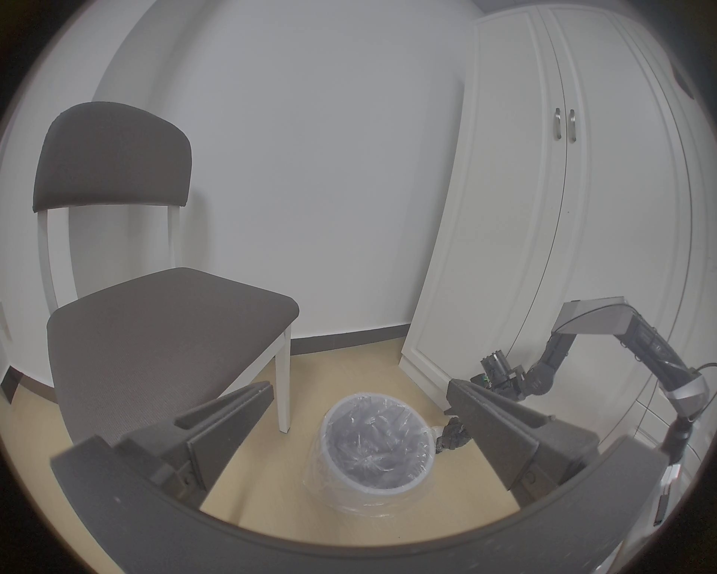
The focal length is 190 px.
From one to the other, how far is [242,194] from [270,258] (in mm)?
228

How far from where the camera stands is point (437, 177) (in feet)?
2.743

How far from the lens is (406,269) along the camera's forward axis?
958mm

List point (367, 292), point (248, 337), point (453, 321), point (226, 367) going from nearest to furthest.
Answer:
point (226, 367)
point (248, 337)
point (453, 321)
point (367, 292)

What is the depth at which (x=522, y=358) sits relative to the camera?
41.6 centimetres

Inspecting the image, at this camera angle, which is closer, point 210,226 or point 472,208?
point 210,226

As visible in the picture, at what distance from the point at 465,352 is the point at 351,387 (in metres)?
0.450

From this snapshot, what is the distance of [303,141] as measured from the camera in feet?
1.710

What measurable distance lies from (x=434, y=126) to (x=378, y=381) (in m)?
1.201

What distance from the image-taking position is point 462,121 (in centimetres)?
52.9

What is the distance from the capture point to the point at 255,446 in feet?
1.314

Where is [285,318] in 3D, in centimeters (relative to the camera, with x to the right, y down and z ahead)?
(-12.7, 5.5, 31.8)

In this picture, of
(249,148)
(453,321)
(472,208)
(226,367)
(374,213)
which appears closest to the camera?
(226,367)

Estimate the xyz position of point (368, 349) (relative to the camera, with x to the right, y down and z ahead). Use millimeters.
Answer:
(50, 325, 979)

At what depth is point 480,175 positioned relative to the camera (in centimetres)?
51.6

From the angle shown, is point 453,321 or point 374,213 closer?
point 453,321

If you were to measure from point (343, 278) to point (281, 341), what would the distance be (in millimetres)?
472

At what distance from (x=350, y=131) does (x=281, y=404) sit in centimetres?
88.3

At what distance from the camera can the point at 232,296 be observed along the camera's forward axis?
315 millimetres

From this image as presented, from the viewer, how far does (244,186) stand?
0.495m

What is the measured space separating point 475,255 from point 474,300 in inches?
5.74

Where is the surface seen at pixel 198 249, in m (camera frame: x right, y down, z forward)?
(-0.500, -0.116, 0.487)

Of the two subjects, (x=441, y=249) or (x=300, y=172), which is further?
(x=441, y=249)
